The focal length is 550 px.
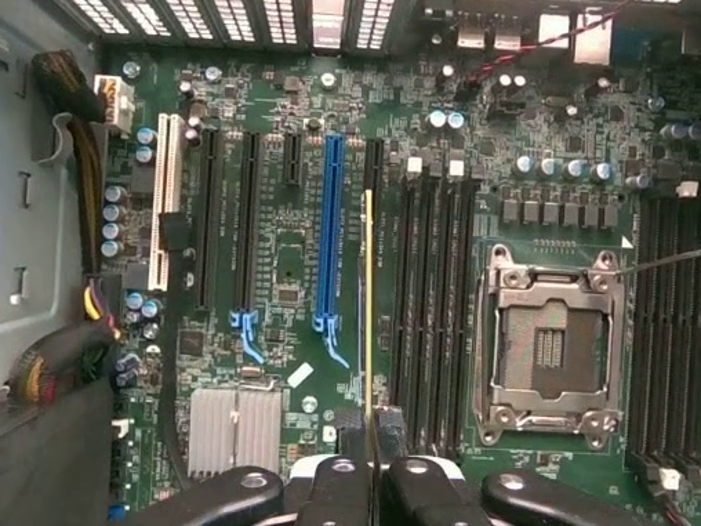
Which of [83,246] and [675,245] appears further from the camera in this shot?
[675,245]

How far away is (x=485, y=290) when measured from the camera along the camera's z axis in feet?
0.876

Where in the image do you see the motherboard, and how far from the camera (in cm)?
(294,113), 27.5 cm

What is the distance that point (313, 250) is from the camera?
278mm

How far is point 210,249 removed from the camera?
269 mm

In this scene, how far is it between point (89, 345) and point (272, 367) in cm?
9.4

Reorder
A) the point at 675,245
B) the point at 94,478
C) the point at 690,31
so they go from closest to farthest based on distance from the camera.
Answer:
1. the point at 94,478
2. the point at 690,31
3. the point at 675,245

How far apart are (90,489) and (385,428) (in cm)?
16.0

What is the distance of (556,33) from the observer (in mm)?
252

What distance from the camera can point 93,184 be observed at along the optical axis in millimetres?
257

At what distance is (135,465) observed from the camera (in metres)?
0.276

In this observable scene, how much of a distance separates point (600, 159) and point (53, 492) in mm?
290

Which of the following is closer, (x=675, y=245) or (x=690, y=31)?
(x=690, y=31)

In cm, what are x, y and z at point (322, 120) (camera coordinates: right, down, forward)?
(-1.5, -7.3, 27.5)

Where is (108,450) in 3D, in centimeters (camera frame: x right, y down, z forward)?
(-11.1, 8.6, 24.8)

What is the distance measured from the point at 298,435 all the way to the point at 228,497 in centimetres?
19.1

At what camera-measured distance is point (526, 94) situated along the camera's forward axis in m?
0.281

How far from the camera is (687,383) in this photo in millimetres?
289
